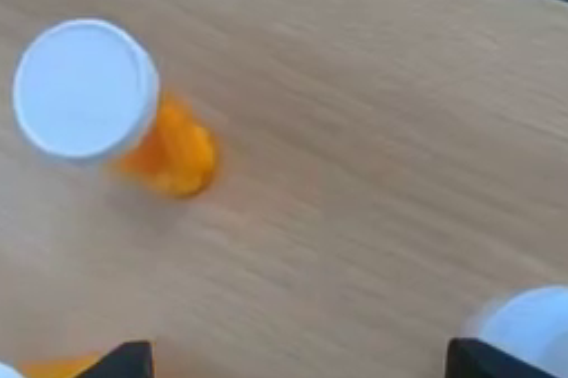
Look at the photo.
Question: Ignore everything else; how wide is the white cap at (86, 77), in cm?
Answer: about 2.7 cm

